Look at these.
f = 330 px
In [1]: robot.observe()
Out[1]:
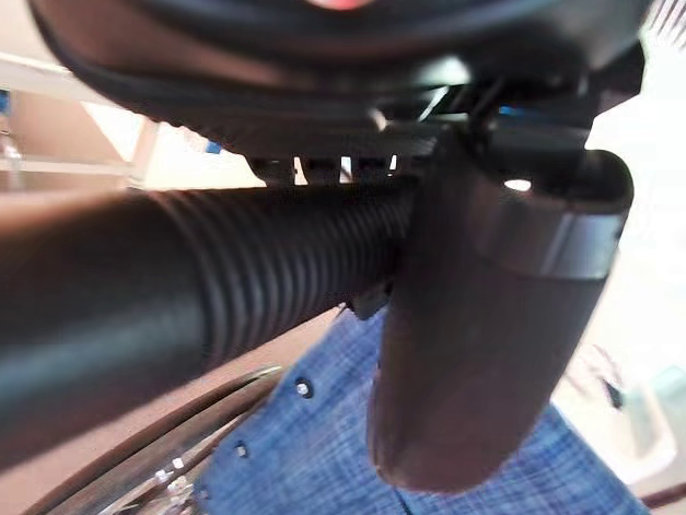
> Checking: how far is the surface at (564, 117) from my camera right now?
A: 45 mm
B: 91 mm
A
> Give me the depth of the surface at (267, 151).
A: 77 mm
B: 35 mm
A
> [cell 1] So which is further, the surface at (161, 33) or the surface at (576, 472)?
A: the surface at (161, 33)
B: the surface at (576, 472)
B
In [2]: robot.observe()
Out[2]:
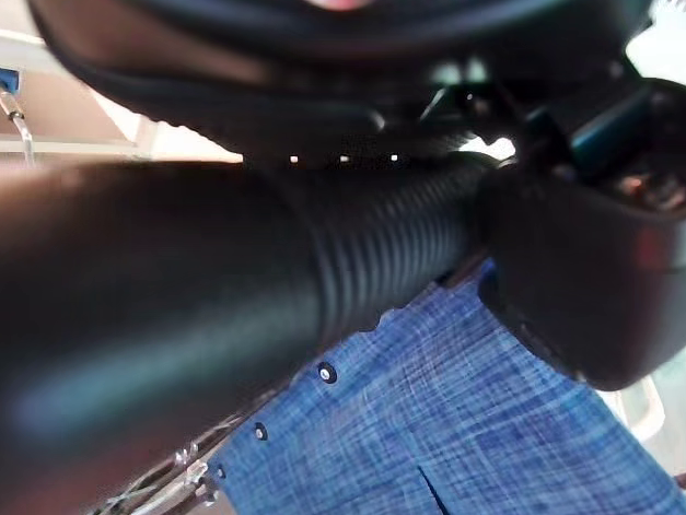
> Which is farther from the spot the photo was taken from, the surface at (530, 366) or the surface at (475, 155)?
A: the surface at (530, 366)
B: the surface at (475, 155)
A
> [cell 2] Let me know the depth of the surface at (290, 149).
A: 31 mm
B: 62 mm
B
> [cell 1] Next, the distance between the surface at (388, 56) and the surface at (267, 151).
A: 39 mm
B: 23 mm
A
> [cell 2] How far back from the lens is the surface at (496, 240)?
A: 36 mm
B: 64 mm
B
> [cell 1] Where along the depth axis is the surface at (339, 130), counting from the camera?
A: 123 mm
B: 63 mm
B
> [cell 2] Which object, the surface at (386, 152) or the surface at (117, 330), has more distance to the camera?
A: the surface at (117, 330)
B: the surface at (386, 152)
B
